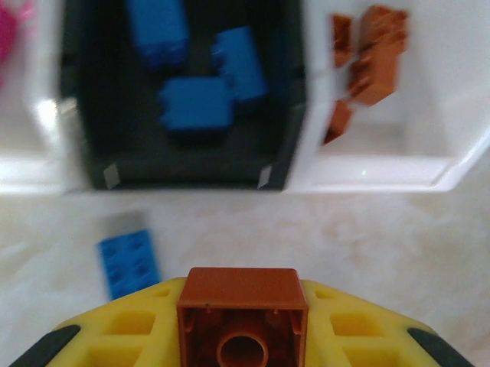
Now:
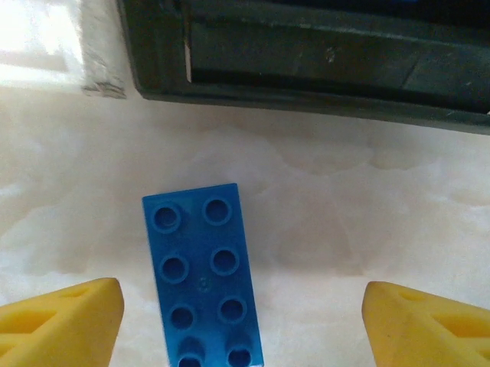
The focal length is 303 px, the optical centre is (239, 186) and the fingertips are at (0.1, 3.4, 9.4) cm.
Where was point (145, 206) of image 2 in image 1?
[100, 248]
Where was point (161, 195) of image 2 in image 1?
[108, 240]
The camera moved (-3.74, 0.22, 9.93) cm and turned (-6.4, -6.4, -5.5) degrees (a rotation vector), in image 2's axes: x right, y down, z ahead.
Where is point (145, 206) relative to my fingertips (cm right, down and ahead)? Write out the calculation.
Match in image 1: (100, 248)
Lens distortion: small
Without the rotation = (100, 248) rotated by (6.4, 6.4, 5.5) degrees = (137, 200)
Disparity in x = 137 - 145 = -8 px, too small to triangulate
Depth ≈ 9.7 cm
Right of the camera = (x - centre x) · depth / focal length = (145 - 239) · 9.7 / 303 = -3.0 cm
Down from the camera = (y - centre y) · depth / focal length = (206 - 186) · 9.7 / 303 = 0.6 cm
From the fingertips = (right, down, depth) - fingertips = (-3.0, 0.6, 9.7) - (0.1, 3.4, 9.4) = (-3.1, -2.8, 0.3) cm
Between the fingers? no
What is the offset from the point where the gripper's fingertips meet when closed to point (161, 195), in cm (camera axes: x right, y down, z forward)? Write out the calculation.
Match in image 1: (108, 240)
Lens distortion: small, but the point shifts too little to triangulate reliably
Depth ≈ 9.8 cm
Right of the camera = (x - centre x) · depth / focal length = (161 - 239) · 9.8 / 303 = -2.5 cm
Down from the camera = (y - centre y) · depth / focal length = (195 - 186) · 9.8 / 303 = 0.3 cm
From the fingertips = (right, down, depth) - fingertips = (-2.5, 0.3, 9.8) - (0.1, 3.4, 9.4) = (-2.6, -3.1, 0.4) cm
Between the fingers? no
